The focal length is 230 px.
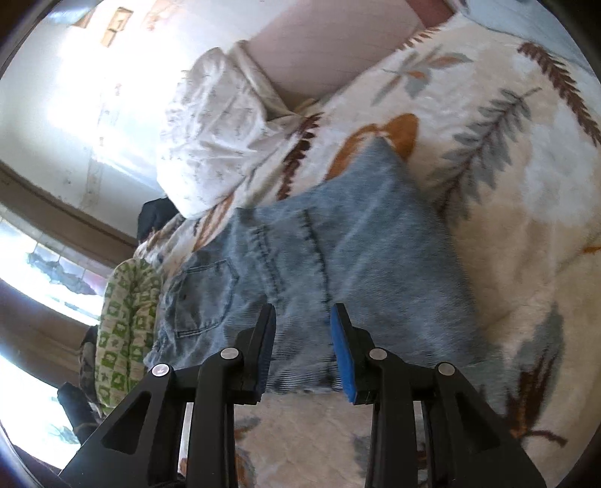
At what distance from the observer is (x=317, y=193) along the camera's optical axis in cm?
23.8

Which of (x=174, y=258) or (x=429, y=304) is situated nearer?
(x=429, y=304)

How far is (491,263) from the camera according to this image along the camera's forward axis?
0.340 ft

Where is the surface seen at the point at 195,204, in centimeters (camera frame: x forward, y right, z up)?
(49.6, -24.0, 10.8)

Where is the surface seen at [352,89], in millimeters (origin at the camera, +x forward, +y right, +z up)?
(313, 91, 272)

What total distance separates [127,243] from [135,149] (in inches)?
24.39

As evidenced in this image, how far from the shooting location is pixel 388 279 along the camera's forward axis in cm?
14.7

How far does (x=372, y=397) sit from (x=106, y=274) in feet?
4.737

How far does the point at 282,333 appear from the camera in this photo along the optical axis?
0.608ft

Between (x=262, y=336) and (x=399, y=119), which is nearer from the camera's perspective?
(x=262, y=336)

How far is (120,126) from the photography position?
641 mm

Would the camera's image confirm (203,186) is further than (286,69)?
Yes

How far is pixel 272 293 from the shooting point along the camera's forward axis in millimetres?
220

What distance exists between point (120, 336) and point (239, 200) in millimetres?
463

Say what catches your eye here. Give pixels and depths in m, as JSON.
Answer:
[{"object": "white crumpled cloth", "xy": [214, 128], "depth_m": 0.380}, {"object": "green-and-white patterned cloth", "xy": [128, 323], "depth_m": 0.476}]

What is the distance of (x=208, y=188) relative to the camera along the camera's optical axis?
17.98 inches

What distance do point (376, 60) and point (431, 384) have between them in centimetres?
48.6

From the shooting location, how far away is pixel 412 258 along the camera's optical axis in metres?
0.138
